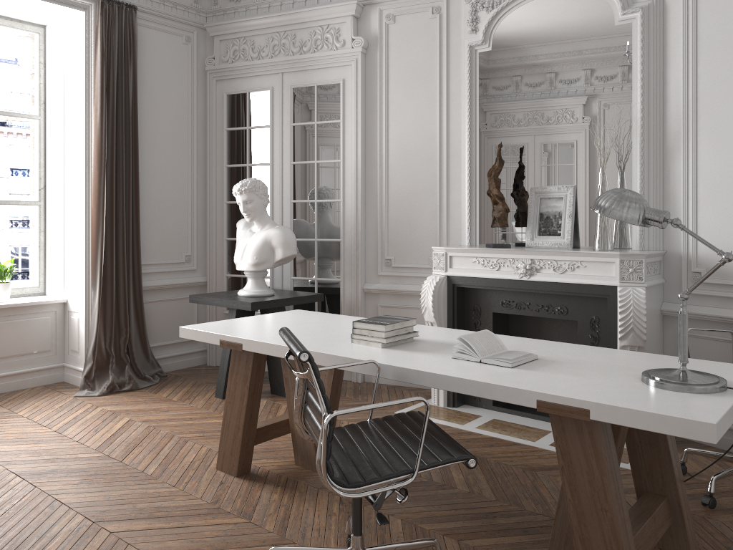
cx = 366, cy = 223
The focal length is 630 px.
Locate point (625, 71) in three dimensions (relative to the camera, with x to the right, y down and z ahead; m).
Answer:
(1.68, -0.99, 4.10)

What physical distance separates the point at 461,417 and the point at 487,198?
62.5 inches

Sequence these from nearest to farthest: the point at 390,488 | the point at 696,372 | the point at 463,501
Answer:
the point at 390,488 → the point at 696,372 → the point at 463,501

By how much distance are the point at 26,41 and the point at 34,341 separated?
15.0ft

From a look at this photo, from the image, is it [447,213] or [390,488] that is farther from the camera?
[447,213]

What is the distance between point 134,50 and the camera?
17.2ft

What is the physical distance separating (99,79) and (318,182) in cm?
193

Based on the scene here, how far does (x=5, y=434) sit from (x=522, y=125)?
3982mm

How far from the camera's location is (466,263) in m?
4.44

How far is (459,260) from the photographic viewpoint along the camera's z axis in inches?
176

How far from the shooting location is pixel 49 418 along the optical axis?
14.0 ft

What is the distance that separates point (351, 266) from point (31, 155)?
297 cm

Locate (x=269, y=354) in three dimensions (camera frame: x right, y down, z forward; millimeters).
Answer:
(-458, 616, 2987)

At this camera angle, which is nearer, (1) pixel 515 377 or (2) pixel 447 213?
(1) pixel 515 377

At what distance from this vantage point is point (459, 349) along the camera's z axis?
2.63 metres

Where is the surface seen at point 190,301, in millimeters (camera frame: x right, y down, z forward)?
(-1390, 616, 4984)

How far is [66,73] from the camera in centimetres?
525

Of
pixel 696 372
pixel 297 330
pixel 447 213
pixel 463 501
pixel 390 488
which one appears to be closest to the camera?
pixel 390 488

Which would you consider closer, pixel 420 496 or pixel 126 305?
pixel 420 496

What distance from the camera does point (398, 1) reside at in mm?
5155

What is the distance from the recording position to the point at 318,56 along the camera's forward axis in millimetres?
5364

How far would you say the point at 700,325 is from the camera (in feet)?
12.5

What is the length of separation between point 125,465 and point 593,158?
342 cm
